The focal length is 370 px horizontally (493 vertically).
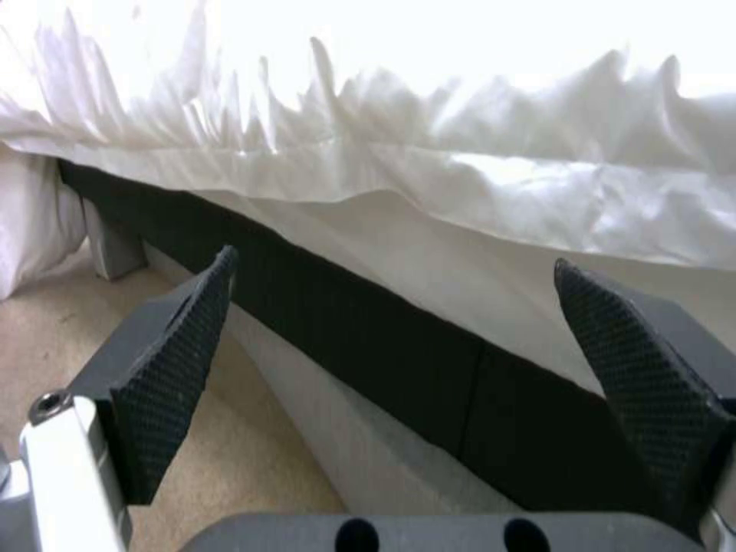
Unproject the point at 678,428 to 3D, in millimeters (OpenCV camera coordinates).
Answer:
(63, 22, 76)

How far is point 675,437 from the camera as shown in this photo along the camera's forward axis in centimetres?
7.7

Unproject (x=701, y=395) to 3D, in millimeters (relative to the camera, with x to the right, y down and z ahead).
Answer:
(63, 16, 71)

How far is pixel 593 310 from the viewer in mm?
102

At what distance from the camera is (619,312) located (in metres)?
0.092

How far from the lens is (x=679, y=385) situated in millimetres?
75

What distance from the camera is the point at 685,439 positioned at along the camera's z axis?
7.4cm

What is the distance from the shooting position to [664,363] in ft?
0.257

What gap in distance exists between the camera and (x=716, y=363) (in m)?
0.076

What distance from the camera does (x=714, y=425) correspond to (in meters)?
0.069

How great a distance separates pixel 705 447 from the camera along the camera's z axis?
7.1 centimetres
